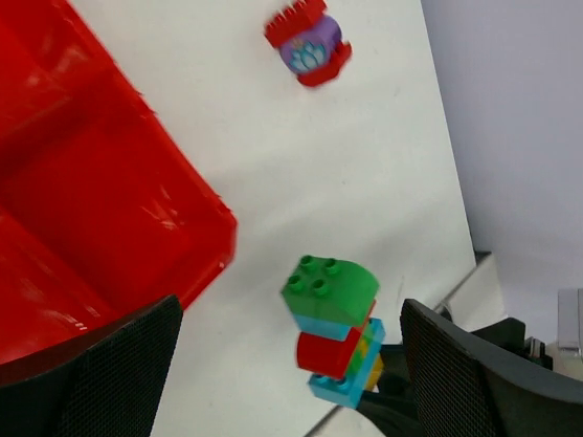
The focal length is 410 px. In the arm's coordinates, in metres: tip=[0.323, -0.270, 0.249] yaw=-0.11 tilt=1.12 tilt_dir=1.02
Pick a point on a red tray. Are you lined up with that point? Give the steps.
Red tray: pixel (97, 222)
Spot straight below the gripper: (104, 289)
Offset right in the picture ≈ -0.007 m
Offset up in the picture ≈ 0.053 m
Picture right, in the arm's axes = (cos(yaw), sin(yaw)) = (cos(-0.11), sin(-0.11)) = (0.994, -0.110)
Picture up, in the arm's axes = (-sin(yaw), cos(yaw)) = (0.110, 0.994)
Move = offset right × picture right + offset up × picture up = -0.007 × (0.994, -0.110) + 0.053 × (0.110, 0.994) = (-0.001, 0.053) m
New position = tip + move = (0.323, -0.270) + (-0.001, 0.053) = (0.322, -0.217) m
Distance to move = √((-0.001)² + 0.053²) = 0.053 m
Lined up (within 0.02 m)? 0.053 ≥ 0.02, so no
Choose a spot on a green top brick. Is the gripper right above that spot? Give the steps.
Green top brick: pixel (334, 290)
Spot straight below the gripper: (104, 289)
Offset right in the picture ≈ 0.069 m
Offset up in the picture ≈ 0.004 m
Picture right, in the arm's axes = (cos(yaw), sin(yaw)) = (cos(-0.11), sin(-0.11)) = (0.994, -0.110)
Picture up, in the arm's axes = (-sin(yaw), cos(yaw)) = (0.110, 0.994)
Move = offset right × picture right + offset up × picture up = 0.069 × (0.994, -0.110) + 0.004 × (0.110, 0.994) = (0.069, -0.004) m
New position = tip + move = (0.323, -0.270) + (0.069, -0.004) = (0.392, -0.274) m
Distance to move = √(0.069² + (-0.004)²) = 0.069 m
Lined up (within 0.02 m)? 0.069 ≥ 0.02, so no
